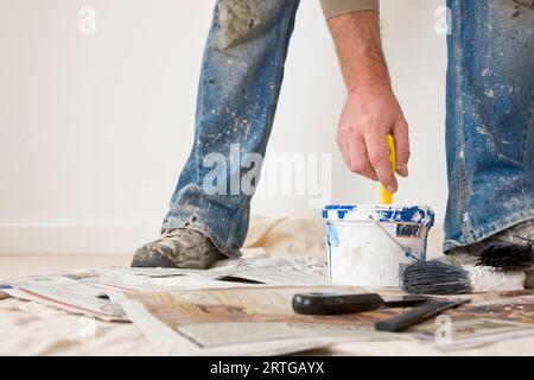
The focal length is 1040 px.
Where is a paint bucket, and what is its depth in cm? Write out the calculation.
Position in the image: (374, 242)
Edge pixels: (329, 254), (432, 225)
Size in the image = sqrt((432 - 329)^2 + (254 - 225)^2) = 107 px
Physical size ≈ 17.3 cm
Distance = focal length * physical size / size in the image = 1040 * 17.3 / 107 = 168.1 cm
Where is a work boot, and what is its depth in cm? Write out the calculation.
Position in the image: (178, 251)
Edge pixels: (134, 254), (217, 249)
Size in the image = sqrt((217 - 134)^2 + (254 - 249)^2) = 83 px
Physical size ≈ 15.9 cm
Distance = focal length * physical size / size in the image = 1040 * 15.9 / 83 = 199.2 cm
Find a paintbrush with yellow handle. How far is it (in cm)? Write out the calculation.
Position in the image: (392, 160)
Edge pixels: (385, 203), (392, 135)
Size in the image = sqrt((392 - 385)^2 + (203 - 135)^2) = 68 px
Physical size ≈ 11.1 cm
Distance = focal length * physical size / size in the image = 1040 * 11.1 / 68 = 169.8 cm
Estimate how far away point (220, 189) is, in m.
2.093
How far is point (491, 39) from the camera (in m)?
1.793
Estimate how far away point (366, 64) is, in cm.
173.9
